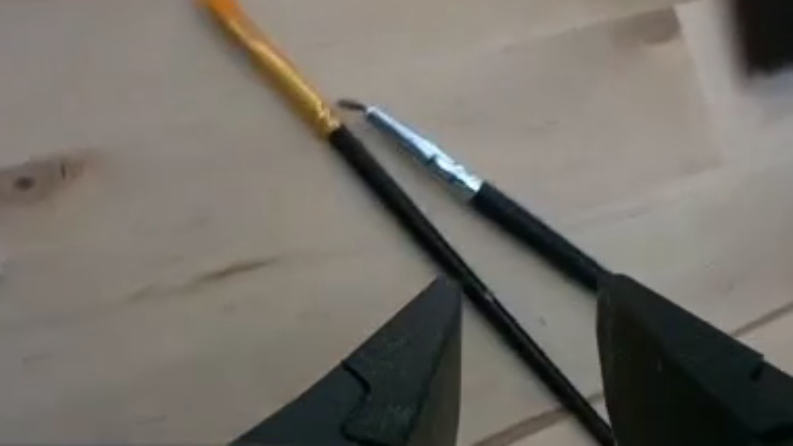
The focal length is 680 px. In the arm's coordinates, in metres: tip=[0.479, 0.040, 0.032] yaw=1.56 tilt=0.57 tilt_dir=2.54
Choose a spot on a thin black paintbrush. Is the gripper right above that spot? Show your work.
Thin black paintbrush: at (478, 192)
Going straight down, the gripper lands at: (451, 292)
Error right in the picture ~ 0.006 m
Error up in the picture ~ 0.022 m
Picture right, in the arm's axes = (cos(yaw), sin(yaw)) = (cos(1.56), sin(1.56)) = (0.011, 1.000)
Picture up, in the arm's axes = (-sin(yaw), cos(yaw)) = (-1.000, 0.011)
Move = error right * picture right + error up * picture up = 0.006 * (0.011, 1.000) + 0.022 * (-1.000, 0.011) = (-0.022, 0.006) m
Target = tip + move = (0.479, 0.040) + (-0.022, 0.006) = (0.457, 0.046) m
Length of the move = sqrt((-0.022)**2 + 0.006**2) = 0.023 m
Lined up (within 0.02 m)? 0.023 >= 0.02, so no
